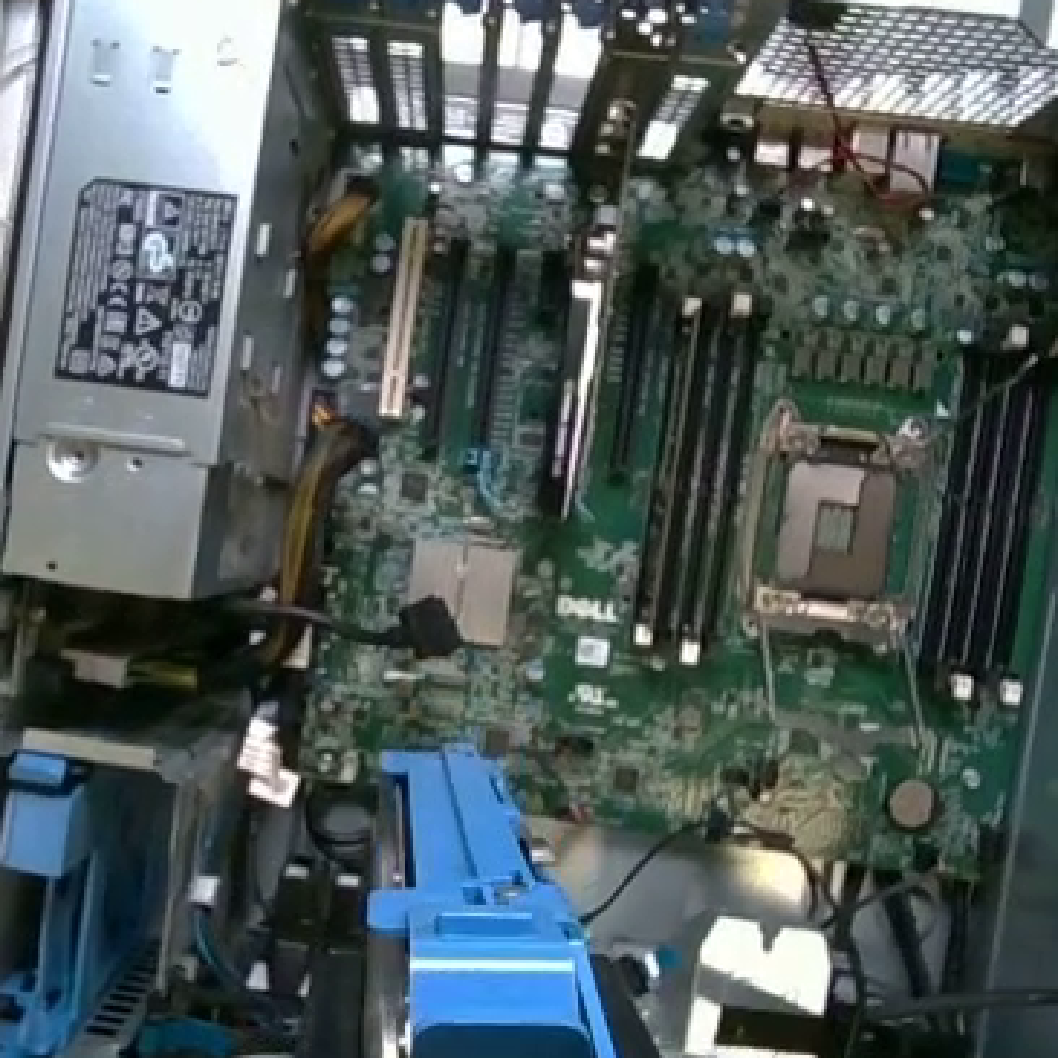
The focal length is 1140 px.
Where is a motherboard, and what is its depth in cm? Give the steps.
Pixel: (724, 510)
Endpoints: (637, 825), (723, 152)
Apparent size = sqrt((723 - 637)^2 + (825 - 152)^2) = 678 px
Real size ≈ 29.6 cm
Depth = focal length * real size / apparent size = 1140 * 29.6 / 678 = 49.8 cm
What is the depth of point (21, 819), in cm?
37.5
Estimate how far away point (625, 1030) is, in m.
0.110
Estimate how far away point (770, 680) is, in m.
0.460
